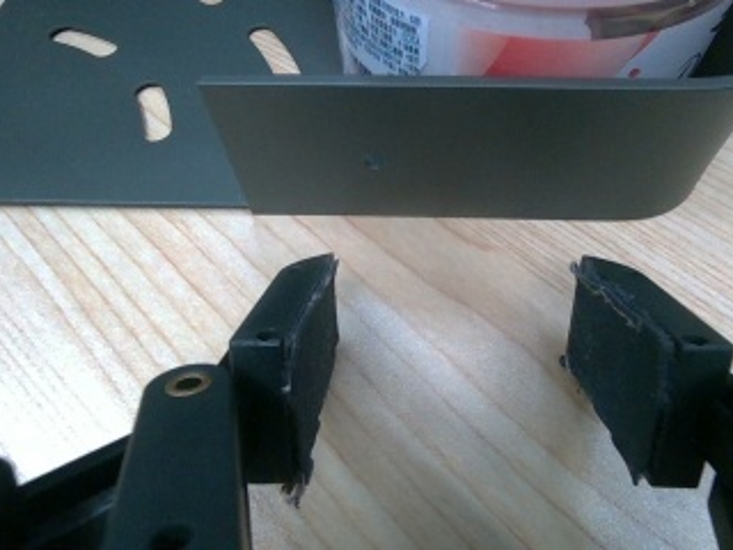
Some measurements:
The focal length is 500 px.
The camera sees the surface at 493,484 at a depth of 94 millimetres.
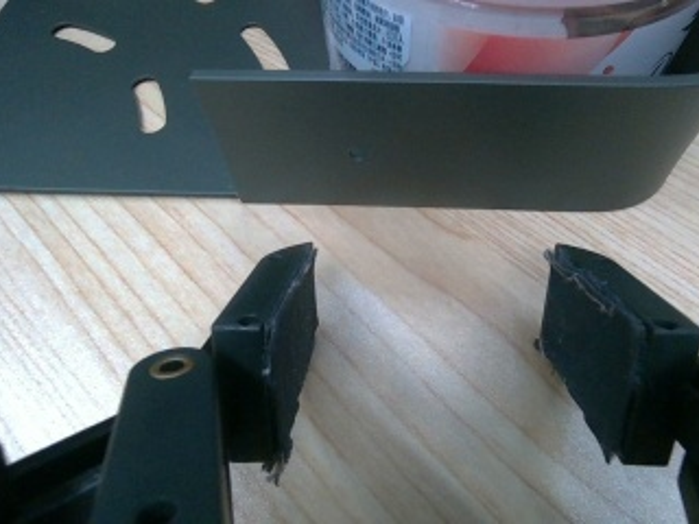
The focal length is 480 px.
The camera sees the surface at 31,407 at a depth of 107 millimetres.
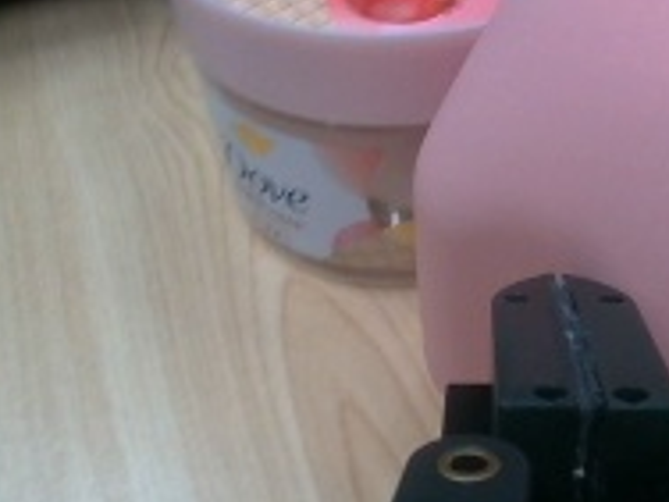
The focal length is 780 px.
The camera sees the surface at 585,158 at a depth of 94 millimetres.
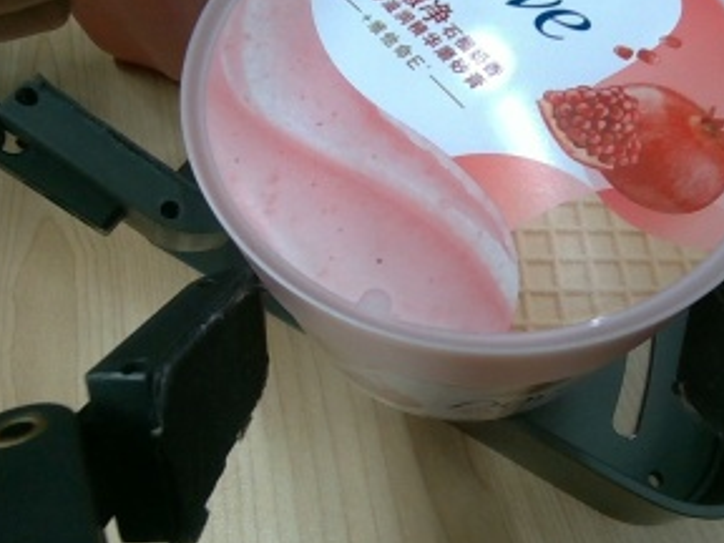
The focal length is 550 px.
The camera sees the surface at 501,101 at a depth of 72 millimetres.
